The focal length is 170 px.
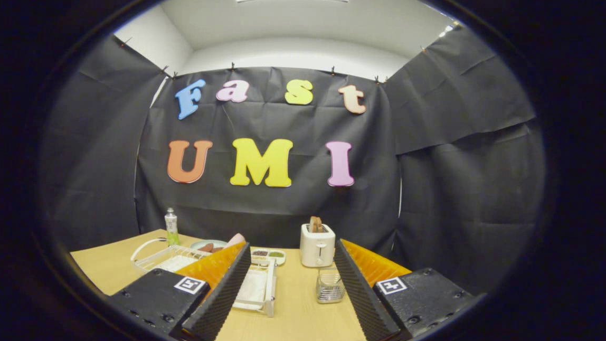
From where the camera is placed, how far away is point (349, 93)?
108.5cm

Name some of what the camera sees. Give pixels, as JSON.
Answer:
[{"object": "wooden table", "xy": [296, 315]}]

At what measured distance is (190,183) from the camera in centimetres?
84.2

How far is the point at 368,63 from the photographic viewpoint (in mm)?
1201

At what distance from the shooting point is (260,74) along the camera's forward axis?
1.027m

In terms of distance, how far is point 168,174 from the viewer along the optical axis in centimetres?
81.9

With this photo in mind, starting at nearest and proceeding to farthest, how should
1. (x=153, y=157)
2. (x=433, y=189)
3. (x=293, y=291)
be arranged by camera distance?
(x=293, y=291), (x=433, y=189), (x=153, y=157)

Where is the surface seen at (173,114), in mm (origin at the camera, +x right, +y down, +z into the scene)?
(-906, -470, 881)

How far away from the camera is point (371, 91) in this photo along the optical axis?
1.102m

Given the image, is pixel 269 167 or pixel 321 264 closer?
pixel 321 264

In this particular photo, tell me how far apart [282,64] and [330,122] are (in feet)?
2.393

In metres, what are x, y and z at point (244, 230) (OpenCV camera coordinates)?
(-0.326, 0.382, 0.855)

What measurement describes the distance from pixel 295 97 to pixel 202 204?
3.161 feet

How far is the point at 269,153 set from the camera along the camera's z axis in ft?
3.134

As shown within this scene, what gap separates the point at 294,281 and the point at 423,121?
1085 millimetres

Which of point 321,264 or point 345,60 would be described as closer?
point 321,264

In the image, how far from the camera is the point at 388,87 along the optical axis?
1061 millimetres

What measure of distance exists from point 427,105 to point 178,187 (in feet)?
5.153
